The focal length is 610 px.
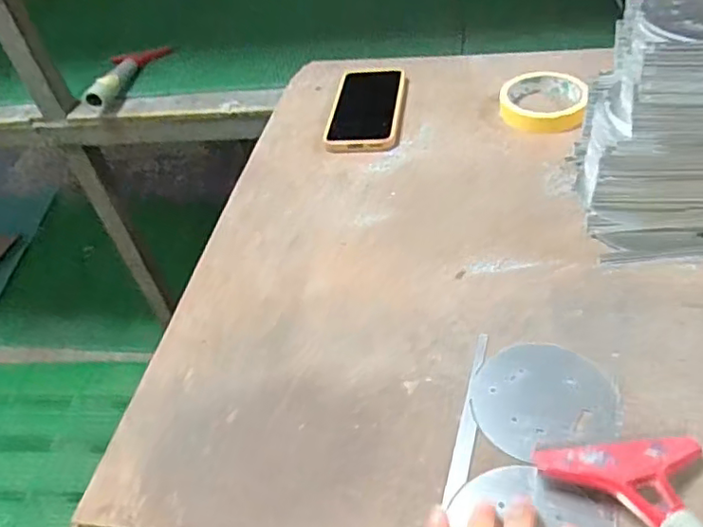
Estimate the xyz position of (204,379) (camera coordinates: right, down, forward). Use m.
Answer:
(-0.110, 0.088, 0.471)

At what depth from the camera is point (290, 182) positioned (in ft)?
2.089

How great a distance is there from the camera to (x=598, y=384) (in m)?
0.414

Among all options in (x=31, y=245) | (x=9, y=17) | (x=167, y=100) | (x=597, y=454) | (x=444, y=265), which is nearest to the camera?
(x=597, y=454)

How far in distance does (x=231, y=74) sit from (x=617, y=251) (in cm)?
79.0

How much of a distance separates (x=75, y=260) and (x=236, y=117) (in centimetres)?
102.3

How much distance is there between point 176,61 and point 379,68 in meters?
0.439

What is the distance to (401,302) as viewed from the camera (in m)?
0.492

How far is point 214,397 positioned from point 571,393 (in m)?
0.256

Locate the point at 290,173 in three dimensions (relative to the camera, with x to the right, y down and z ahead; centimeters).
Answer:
(-6.3, -9.4, 64.8)

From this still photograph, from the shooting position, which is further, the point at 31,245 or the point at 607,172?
the point at 31,245

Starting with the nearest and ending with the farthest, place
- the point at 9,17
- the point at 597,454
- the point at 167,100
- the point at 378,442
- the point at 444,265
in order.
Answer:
the point at 597,454, the point at 378,442, the point at 444,265, the point at 9,17, the point at 167,100

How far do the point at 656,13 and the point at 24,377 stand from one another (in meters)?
1.389

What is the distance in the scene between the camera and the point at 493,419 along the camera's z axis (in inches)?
15.99

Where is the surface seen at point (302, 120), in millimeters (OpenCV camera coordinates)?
(-57, -168, 727)

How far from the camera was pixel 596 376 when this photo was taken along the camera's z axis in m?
0.419

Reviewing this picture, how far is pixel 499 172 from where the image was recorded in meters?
0.596

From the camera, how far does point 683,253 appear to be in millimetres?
490

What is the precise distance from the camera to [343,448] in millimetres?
408

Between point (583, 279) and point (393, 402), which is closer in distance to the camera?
point (393, 402)

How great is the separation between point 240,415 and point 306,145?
0.342 metres

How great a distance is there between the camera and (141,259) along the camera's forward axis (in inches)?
44.55

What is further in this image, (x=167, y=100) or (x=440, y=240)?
(x=167, y=100)
